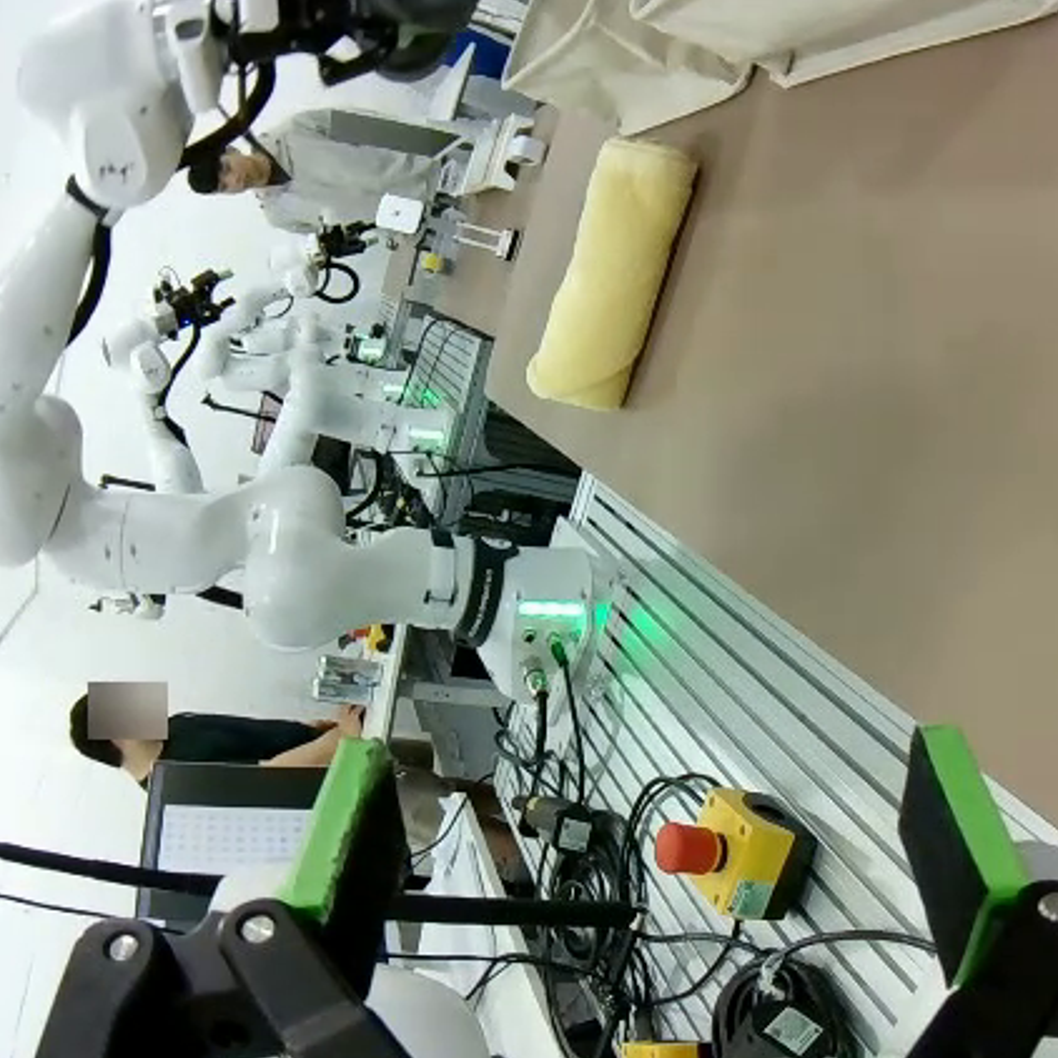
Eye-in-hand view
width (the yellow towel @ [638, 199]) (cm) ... 6.8
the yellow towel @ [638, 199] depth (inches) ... 25.4
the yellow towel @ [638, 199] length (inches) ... 8.1
